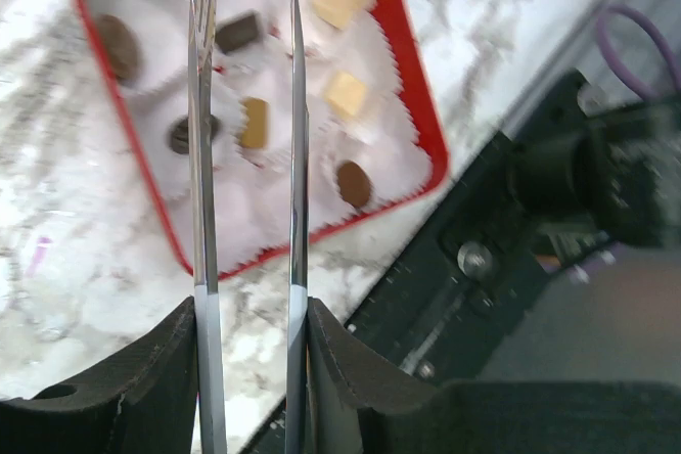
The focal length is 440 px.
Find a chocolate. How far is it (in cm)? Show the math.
Location: (353, 181)
Edges: (337, 169), (368, 200)
Apparent span = √((368 - 337)² + (200 - 169)²) = 44 px
True span ≈ 3.0 cm
Distance from the camera = focal length · true span / apparent span = 440 · 3.0 / 44 = 30.0 cm
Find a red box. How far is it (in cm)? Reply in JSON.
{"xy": [396, 19], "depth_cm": 28.2}
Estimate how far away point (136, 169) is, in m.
0.286
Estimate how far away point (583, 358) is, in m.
0.407
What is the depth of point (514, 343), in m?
0.382
